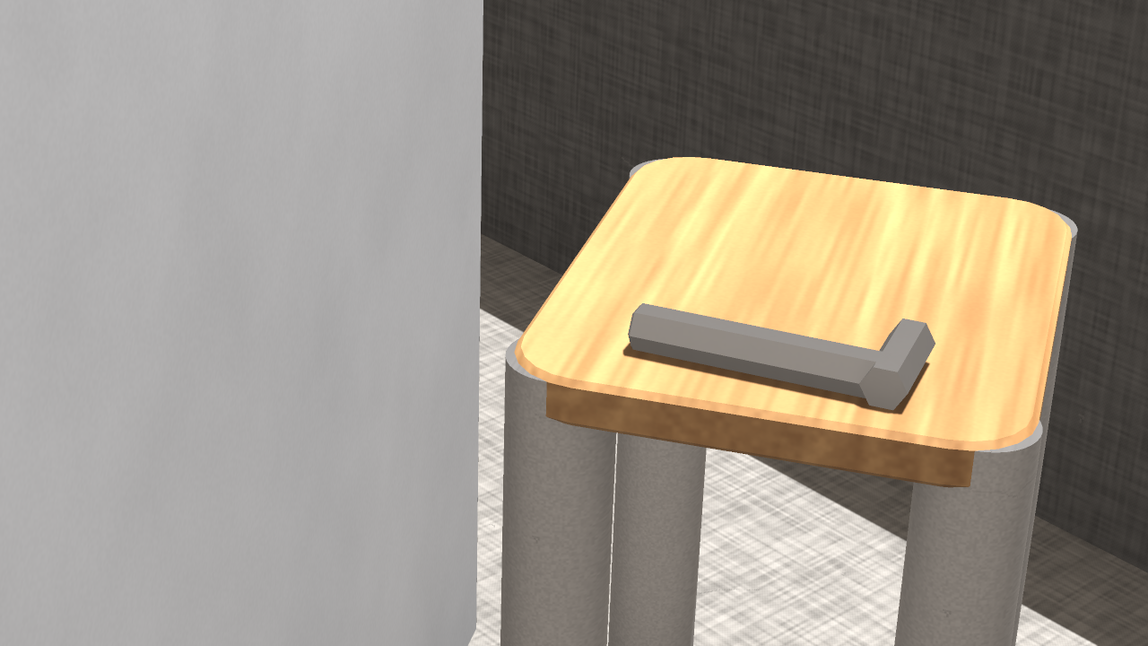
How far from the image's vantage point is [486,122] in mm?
650

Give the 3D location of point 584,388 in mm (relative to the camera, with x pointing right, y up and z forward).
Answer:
(2, -10, 317)

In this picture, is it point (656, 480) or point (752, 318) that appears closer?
point (752, 318)

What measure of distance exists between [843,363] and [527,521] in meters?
0.057

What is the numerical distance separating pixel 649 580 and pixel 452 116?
10.2 cm

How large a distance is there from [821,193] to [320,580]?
0.115 meters

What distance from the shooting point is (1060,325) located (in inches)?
15.02

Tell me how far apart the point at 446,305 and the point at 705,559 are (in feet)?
0.403

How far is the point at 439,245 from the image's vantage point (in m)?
0.401

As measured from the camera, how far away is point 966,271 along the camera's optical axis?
35.7 centimetres

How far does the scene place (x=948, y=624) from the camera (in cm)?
31.8

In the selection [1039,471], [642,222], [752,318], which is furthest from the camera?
[1039,471]

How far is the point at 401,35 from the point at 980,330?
11.0 centimetres

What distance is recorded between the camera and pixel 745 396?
1.033 ft

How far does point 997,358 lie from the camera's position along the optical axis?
0.328m

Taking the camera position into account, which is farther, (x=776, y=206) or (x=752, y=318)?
(x=776, y=206)

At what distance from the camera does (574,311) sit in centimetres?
33.8

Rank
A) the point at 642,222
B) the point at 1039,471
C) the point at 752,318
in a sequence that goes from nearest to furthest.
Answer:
the point at 752,318 → the point at 642,222 → the point at 1039,471

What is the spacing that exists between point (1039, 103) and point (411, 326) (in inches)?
7.00

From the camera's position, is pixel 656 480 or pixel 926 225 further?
pixel 656 480

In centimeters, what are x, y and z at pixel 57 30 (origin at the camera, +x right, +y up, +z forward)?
(-5.7, 3.3, 23.4)

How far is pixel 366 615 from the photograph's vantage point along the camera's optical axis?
0.386 m

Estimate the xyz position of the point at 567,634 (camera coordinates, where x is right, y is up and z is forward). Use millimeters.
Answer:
(-1, -50, 340)
